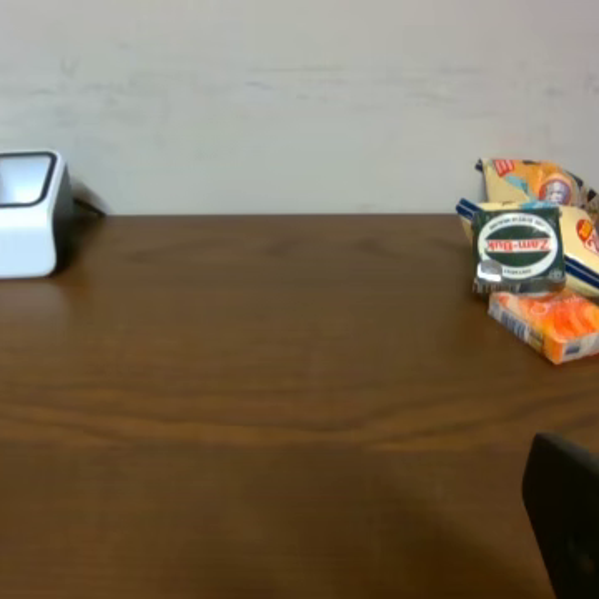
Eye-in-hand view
### Compute the distance between the fingertips and the dark green packet at column 518, row 248. I need it in mm.
392

### whats the distance to the orange packet at column 559, row 323 from the gripper fingers
I need it in mm.
362

